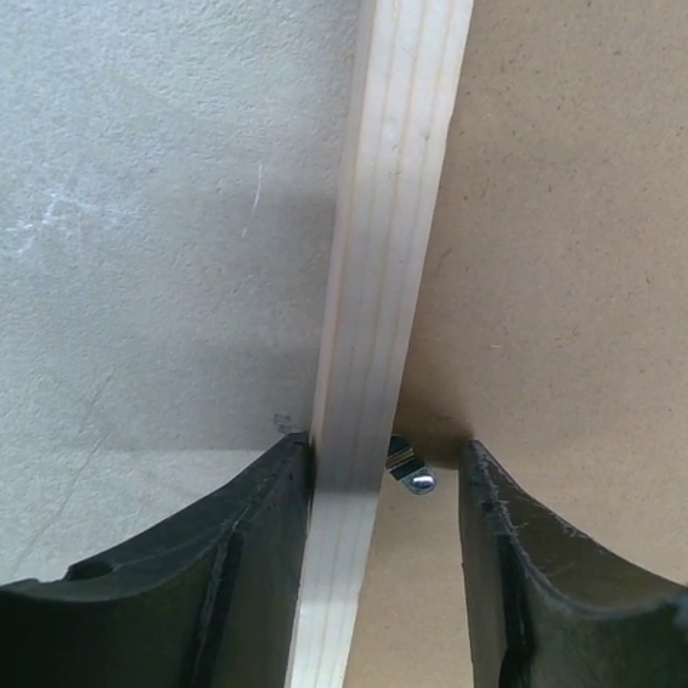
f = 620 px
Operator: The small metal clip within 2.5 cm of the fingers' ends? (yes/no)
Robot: Yes.
